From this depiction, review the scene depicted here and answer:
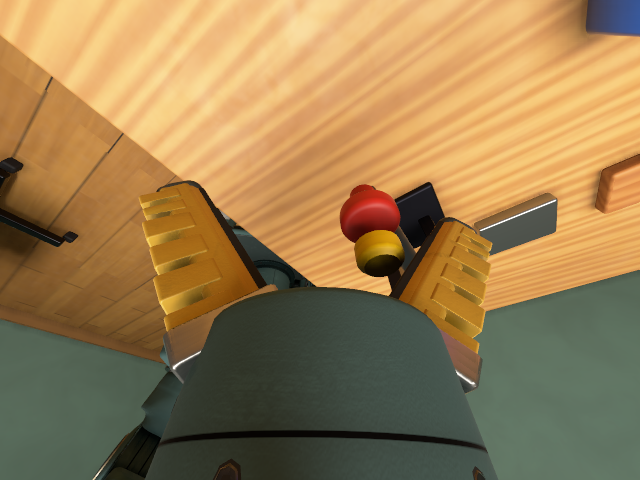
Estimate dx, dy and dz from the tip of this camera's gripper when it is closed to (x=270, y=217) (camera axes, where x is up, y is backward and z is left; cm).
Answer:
(2.3, -19.1, 7.0)

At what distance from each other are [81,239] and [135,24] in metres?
1.794

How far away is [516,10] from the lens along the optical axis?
0.173 meters

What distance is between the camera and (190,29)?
17.8 cm

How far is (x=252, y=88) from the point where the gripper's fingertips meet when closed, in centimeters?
16.9

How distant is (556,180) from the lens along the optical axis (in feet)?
0.907

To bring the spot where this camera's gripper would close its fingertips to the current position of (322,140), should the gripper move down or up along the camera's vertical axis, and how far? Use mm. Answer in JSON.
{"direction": "up", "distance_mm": 97}

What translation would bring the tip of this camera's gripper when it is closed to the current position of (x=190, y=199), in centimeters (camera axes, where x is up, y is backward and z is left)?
(0.8, 2.9, 5.3)

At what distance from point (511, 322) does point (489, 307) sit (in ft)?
6.615

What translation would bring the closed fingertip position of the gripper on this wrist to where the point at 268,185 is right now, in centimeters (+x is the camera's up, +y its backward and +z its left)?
(5.8, -15.6, 6.4)

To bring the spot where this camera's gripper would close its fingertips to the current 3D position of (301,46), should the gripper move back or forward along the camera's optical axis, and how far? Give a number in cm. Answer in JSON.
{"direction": "forward", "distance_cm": 6.8}

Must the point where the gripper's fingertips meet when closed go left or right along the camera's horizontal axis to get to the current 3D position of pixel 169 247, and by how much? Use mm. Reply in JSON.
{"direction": "left", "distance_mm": 48}

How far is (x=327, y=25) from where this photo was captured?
177 mm

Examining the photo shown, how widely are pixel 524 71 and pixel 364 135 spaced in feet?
0.478

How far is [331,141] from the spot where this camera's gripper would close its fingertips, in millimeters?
156

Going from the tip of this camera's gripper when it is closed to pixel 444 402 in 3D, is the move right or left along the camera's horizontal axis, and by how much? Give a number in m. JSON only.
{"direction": "right", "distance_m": 0.019}

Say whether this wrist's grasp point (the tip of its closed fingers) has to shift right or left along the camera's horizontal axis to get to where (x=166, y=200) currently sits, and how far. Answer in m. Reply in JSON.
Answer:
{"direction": "left", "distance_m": 0.061}

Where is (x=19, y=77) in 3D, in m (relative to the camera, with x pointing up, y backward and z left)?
(0.593, -0.819, 1.097)

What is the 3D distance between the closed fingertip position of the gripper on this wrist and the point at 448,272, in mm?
62

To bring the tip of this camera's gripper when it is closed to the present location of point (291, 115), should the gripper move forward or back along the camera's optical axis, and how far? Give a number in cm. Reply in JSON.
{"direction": "forward", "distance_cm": 10.3}
